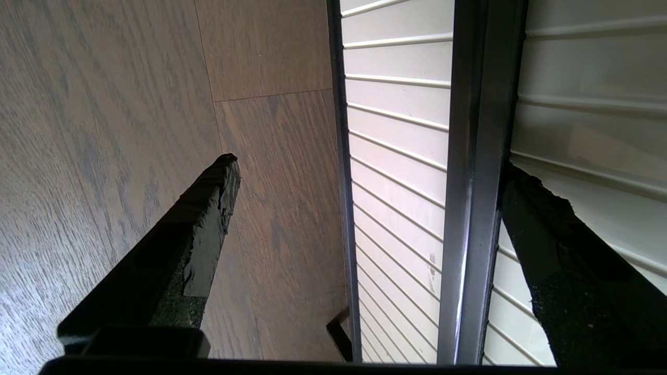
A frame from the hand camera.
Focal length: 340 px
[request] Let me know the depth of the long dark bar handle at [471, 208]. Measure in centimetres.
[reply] 13.7
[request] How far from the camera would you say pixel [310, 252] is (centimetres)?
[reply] 43.9
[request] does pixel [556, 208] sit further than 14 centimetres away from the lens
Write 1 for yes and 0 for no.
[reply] 0
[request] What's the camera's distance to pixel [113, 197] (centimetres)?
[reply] 32.4
